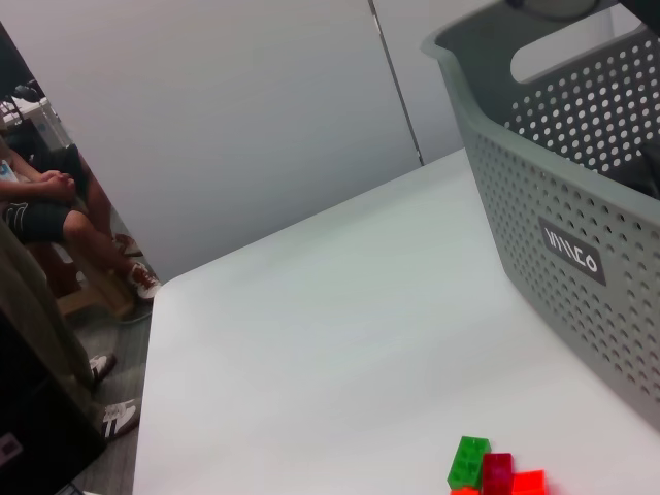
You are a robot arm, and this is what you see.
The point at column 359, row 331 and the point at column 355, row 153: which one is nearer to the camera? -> the point at column 359, row 331
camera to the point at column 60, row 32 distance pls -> 75.6 centimetres
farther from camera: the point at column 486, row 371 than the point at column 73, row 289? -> no
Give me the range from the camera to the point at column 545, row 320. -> 42.9 centimetres
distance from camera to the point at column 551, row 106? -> 47.8 centimetres
